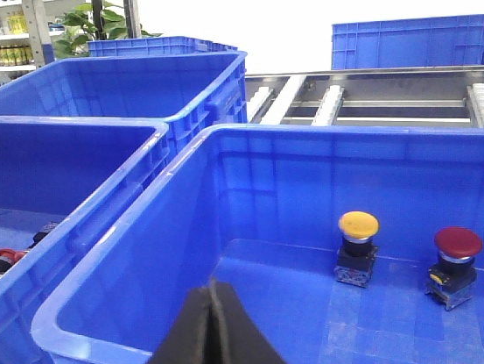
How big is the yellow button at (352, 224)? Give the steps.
True size: about 3.6 cm
Endpoints: (339, 224), (378, 224)
Size in the image = 378 - 339 = 39 px
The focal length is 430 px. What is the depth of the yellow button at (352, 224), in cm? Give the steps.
Depth = focal length * true size / size in the image = 430 * 3.6 / 39 = 39.7 cm
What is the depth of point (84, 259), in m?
0.302
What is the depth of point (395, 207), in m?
0.438
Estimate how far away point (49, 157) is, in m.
0.587
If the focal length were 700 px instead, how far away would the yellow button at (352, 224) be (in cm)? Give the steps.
Depth = focal length * true size / size in the image = 700 * 3.6 / 39 = 64.6 cm
